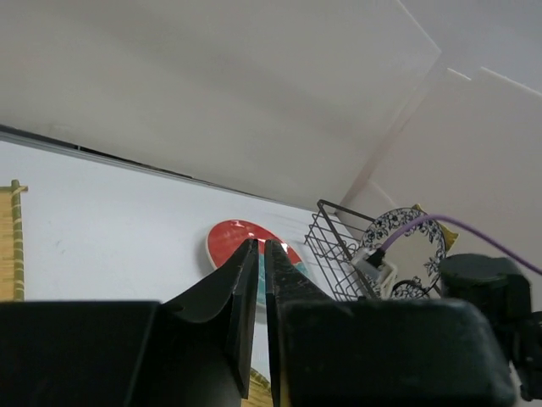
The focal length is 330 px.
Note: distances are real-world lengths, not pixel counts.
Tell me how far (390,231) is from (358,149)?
312 mm

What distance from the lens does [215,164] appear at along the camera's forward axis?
78.3 centimetres

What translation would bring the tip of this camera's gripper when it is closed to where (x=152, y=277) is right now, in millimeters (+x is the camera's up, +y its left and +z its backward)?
(-82, 166, -320)

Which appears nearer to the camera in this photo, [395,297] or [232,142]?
[395,297]

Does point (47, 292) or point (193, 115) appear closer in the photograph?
point (47, 292)

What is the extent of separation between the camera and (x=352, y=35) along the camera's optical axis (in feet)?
2.354

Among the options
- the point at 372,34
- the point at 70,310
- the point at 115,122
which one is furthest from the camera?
the point at 372,34

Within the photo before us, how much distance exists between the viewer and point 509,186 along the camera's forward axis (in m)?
0.718

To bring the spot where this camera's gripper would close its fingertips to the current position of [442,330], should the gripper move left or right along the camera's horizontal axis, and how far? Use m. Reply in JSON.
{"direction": "right", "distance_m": 0.022}

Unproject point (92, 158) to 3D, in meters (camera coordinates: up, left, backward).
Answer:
(0.093, 0.339, -0.617)

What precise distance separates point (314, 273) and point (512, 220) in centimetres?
44.2

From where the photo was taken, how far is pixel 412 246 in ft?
2.288

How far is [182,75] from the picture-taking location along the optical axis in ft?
2.046

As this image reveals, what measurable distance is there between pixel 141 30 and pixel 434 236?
2.158ft

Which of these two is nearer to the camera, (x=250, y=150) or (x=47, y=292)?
(x=47, y=292)

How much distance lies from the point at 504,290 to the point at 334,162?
2.239 feet

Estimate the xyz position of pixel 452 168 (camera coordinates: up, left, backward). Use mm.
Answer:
(100, -447, -821)

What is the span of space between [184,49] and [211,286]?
24.01 inches

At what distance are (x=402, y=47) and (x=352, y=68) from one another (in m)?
0.141

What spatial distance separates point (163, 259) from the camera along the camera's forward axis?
1.663ft

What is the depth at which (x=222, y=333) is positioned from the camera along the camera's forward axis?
8.1cm

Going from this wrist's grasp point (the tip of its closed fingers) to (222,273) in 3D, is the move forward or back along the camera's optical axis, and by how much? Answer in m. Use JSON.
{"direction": "back", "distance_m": 0.049}

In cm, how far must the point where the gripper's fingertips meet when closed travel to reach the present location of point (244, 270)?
4.4

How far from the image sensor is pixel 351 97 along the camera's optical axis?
822mm

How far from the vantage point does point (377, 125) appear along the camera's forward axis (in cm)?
92.3

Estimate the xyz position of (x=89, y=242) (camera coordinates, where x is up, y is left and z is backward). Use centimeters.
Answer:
(-4.8, 25.6, -45.8)

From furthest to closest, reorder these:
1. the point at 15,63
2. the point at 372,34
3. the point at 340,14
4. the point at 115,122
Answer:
the point at 372,34
the point at 340,14
the point at 115,122
the point at 15,63
